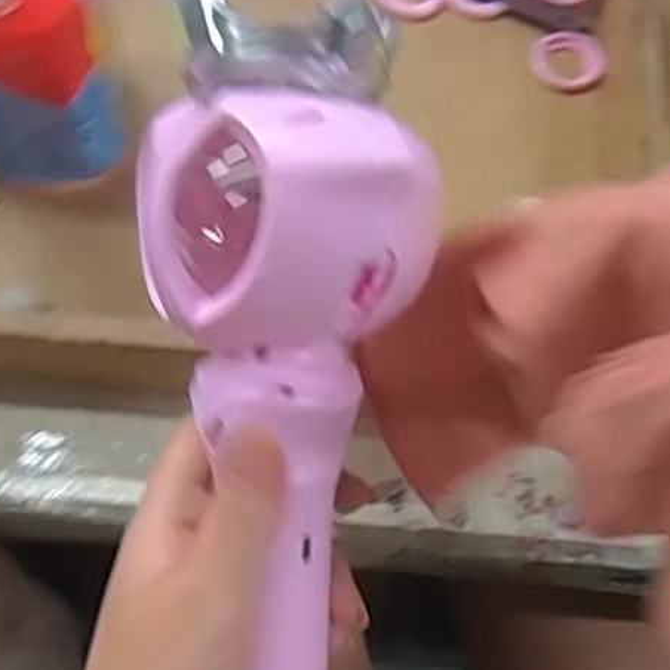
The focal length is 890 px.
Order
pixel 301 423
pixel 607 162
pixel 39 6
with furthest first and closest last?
pixel 607 162, pixel 39 6, pixel 301 423

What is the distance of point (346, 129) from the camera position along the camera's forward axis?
9.36 inches

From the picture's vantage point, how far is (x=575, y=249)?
245 millimetres

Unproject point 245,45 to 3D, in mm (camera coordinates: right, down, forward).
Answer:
(-25, -80, 251)

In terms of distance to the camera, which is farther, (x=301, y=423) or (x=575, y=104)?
(x=575, y=104)

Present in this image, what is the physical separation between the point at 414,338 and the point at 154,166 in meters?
0.135

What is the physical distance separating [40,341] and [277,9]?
0.247m

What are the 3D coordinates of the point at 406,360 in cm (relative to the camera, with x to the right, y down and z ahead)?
(2.9, 1.0, 35.1)

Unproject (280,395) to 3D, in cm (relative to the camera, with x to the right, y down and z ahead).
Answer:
(-1.6, 1.8, 25.8)

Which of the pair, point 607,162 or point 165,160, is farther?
point 607,162

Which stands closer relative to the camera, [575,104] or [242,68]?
[242,68]

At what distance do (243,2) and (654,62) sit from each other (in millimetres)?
224

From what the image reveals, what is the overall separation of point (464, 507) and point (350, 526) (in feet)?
0.170

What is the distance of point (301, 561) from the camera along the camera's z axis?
0.271 meters

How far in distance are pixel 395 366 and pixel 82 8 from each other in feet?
0.636

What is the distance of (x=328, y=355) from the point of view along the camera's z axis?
27.3 centimetres

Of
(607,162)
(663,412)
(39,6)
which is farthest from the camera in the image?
(607,162)

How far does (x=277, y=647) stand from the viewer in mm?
273

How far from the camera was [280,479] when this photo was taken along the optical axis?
25.4 cm

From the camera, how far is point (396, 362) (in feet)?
1.150

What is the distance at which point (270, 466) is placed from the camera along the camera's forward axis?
25.2 centimetres

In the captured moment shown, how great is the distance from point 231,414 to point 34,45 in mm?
202

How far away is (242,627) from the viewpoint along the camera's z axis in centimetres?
26.0
